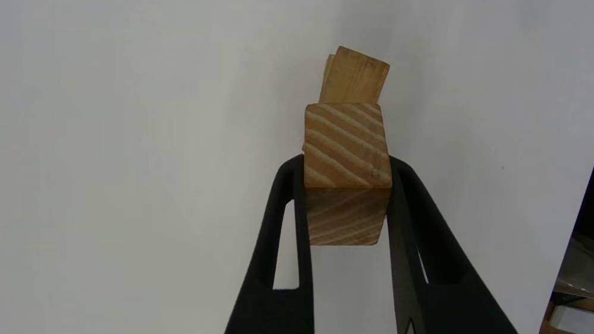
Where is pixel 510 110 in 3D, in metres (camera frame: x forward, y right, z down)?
(0.249, 0.143, -0.038)

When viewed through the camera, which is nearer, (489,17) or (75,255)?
(489,17)

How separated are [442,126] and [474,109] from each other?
0.024 meters

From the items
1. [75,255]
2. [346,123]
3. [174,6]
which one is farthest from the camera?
[75,255]

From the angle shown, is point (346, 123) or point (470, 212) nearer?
point (346, 123)

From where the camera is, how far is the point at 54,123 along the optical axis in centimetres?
25.2

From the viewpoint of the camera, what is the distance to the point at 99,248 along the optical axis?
0.265 meters

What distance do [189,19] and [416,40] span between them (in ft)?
0.464

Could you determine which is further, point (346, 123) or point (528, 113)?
point (528, 113)

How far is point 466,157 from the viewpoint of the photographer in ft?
0.834

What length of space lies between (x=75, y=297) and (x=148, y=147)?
120 millimetres

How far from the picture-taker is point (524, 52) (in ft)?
0.801

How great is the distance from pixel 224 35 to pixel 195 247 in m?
0.140

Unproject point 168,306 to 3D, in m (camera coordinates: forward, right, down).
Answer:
(0.272, -0.091, 0.099)

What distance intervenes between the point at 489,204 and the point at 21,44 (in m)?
0.317

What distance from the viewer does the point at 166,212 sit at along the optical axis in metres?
0.261

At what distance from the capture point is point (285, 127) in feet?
0.825

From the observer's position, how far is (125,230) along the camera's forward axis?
0.263m

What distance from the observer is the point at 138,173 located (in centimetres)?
25.7

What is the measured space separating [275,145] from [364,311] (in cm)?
13.6

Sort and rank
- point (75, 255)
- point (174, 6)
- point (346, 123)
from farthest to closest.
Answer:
point (75, 255) > point (174, 6) > point (346, 123)

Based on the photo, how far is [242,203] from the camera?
0.852 feet

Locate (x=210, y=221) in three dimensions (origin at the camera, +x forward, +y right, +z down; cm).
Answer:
(26.2, -5.8, 3.7)
